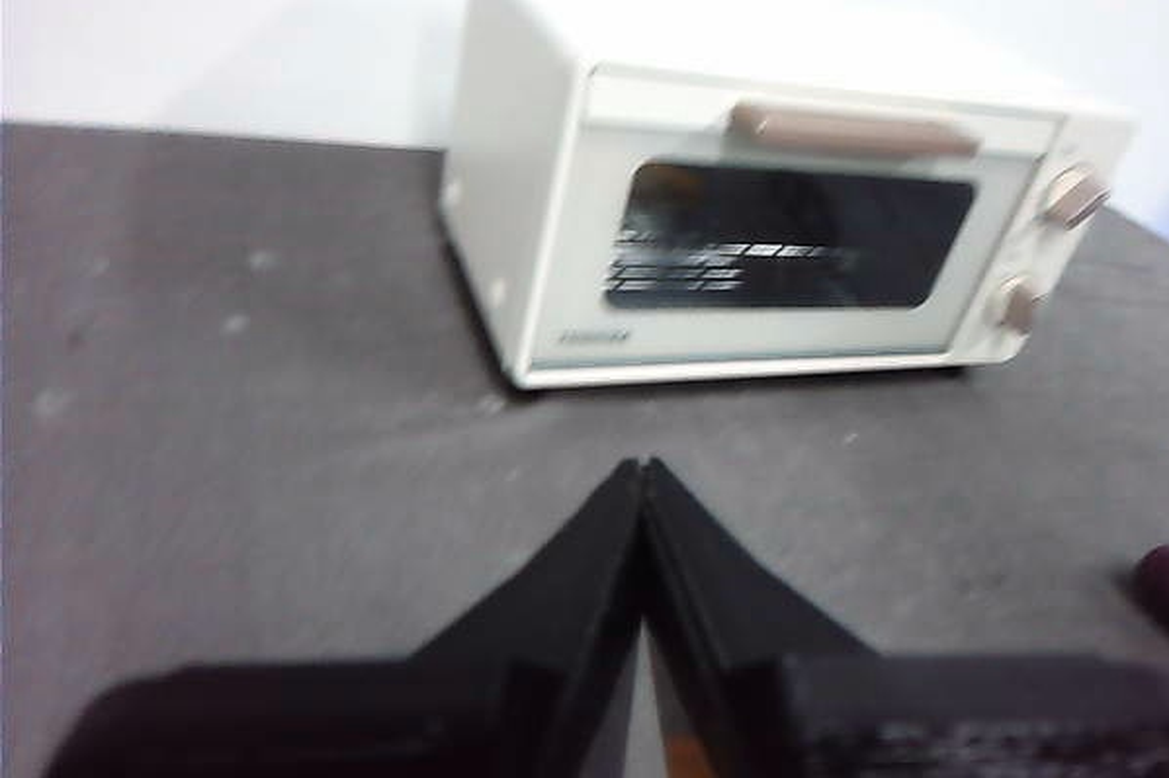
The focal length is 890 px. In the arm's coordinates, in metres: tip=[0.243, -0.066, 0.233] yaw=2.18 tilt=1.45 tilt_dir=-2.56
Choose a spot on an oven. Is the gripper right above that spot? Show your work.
Oven: pixel (782, 192)
Going straight down, the gripper lands: below the picture
Offset right in the picture ≈ 0.090 m
Offset up in the picture ≈ 0.343 m
Picture right, in the arm's axes = (cos(yaw), sin(yaw)) = (cos(2.18), sin(2.18)) = (-0.572, 0.820)
Picture up, in the arm's axes = (-sin(yaw), cos(yaw)) = (-0.820, -0.572)
Move = offset right × picture right + offset up × picture up = 0.090 × (-0.572, 0.820) + 0.343 × (-0.820, -0.572) = (-0.333, -0.122) m
Target = tip + move = (0.243, -0.066) + (-0.333, -0.122) = (-0.090, -0.188) m
Length of the move = √((-0.333)² + (-0.122)²) = 0.355 m
Lined up (within 0.02 m)? 0.355 ≥ 0.02, so no
